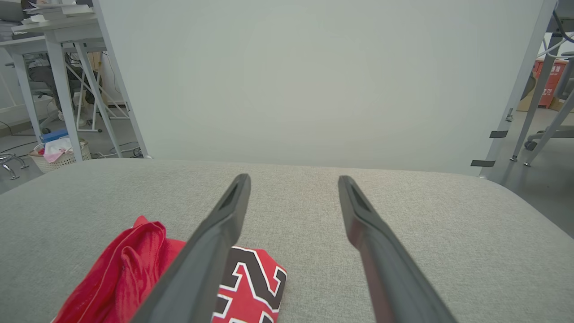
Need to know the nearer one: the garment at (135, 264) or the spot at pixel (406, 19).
Closer: the garment at (135, 264)
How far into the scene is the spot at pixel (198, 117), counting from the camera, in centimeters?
That's 75.9cm.
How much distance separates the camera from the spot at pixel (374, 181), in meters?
0.424m from the camera.
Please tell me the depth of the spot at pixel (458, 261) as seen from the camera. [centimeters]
That's 25.3cm.
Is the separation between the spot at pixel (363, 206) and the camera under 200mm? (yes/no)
yes
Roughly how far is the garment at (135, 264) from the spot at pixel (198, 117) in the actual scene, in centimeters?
Straight line: 63.4cm.
